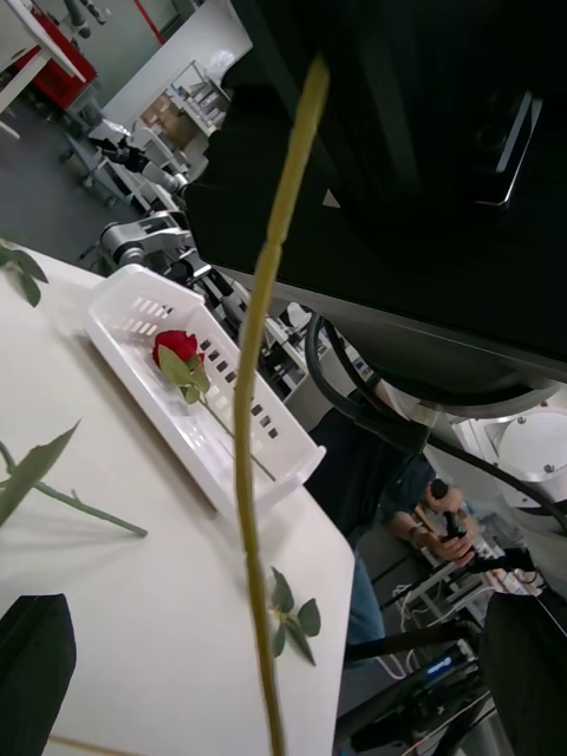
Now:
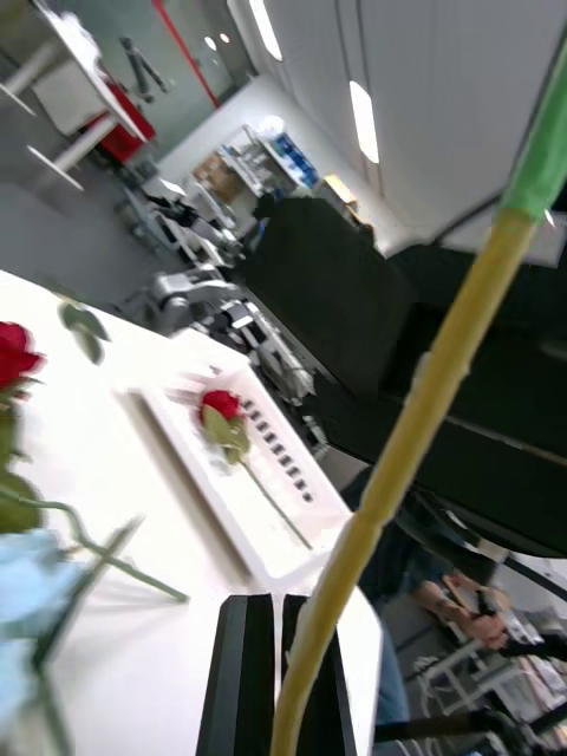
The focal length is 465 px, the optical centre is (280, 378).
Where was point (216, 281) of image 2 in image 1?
[172, 229]
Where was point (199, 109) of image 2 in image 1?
[142, 44]
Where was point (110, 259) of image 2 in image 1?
[59, 213]
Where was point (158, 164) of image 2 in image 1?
[104, 109]
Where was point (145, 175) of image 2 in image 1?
[91, 122]
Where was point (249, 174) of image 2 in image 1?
[202, 116]
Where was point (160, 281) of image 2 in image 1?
[112, 232]
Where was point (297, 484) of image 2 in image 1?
[261, 422]
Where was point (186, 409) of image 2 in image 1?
[139, 351]
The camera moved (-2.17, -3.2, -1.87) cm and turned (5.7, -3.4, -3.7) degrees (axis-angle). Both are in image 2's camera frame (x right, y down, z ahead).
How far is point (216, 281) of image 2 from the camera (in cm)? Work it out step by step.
Same point in image 1: (172, 229)
Lens distortion: small
Without the rotation = (172, 229) rotated by (-5.7, 3.4, 3.7) degrees = (211, 274)
Shift in y = 274 - 281 = -7 px, too small to triangulate
Depth by eye ≈ 220.4 cm
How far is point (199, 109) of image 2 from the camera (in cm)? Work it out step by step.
Same point in image 1: (142, 44)
Lens distortion: too large to triangulate
Depth by eye ≈ 666.3 cm
